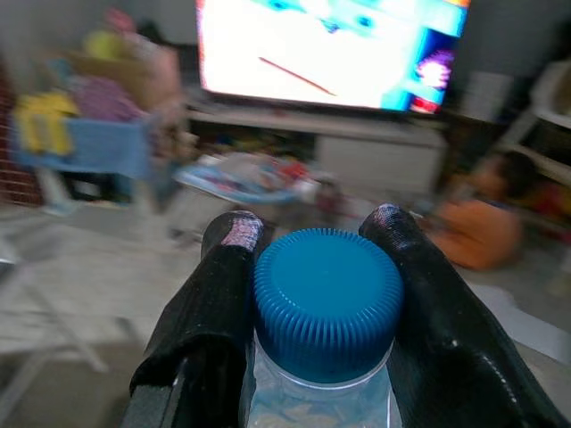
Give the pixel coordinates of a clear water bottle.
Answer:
(322, 308)

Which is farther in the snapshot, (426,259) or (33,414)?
(33,414)

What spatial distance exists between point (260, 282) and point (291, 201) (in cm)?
100.7

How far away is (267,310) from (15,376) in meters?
1.153

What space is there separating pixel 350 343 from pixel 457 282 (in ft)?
0.077

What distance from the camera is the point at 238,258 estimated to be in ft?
0.230

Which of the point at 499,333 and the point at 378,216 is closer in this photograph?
the point at 499,333

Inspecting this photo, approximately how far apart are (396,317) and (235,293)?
2.9 centimetres

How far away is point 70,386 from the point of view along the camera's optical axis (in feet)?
2.948

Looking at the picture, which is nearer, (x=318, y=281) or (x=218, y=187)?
(x=318, y=281)

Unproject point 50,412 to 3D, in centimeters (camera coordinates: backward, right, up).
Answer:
(-86.1, -55.5, -48.3)

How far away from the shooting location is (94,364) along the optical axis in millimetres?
907

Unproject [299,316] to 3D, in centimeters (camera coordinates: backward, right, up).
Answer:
(-6.1, 0.3, -1.8)

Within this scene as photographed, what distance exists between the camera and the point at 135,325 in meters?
1.021

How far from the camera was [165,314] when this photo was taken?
0.068 meters

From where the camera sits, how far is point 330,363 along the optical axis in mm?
63

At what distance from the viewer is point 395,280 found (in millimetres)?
67

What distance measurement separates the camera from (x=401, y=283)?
0.220 feet
